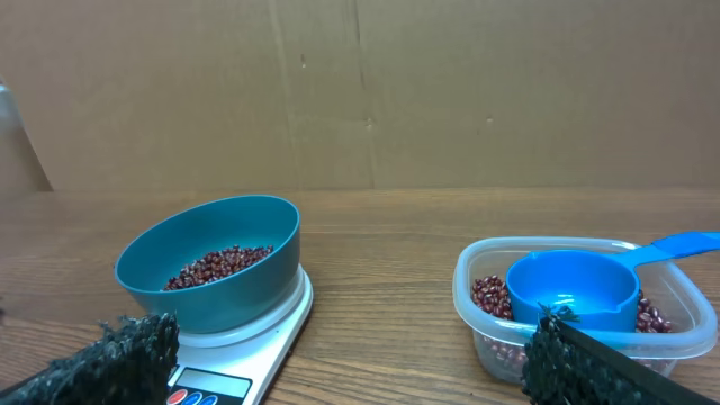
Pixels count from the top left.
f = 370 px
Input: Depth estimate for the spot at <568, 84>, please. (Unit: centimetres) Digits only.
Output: 51.5
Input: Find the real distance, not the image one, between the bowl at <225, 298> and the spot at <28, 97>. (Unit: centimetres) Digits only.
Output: 83.9
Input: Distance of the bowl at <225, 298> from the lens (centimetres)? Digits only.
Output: 28.5
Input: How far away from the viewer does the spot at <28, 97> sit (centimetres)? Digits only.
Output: 78.1
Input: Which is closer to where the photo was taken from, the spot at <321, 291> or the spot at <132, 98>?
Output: spot at <321, 291>
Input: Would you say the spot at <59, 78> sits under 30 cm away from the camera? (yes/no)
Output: No.
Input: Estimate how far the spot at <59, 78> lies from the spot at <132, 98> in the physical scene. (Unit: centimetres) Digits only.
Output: 17.5
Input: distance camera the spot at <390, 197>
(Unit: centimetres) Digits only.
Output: 61.7
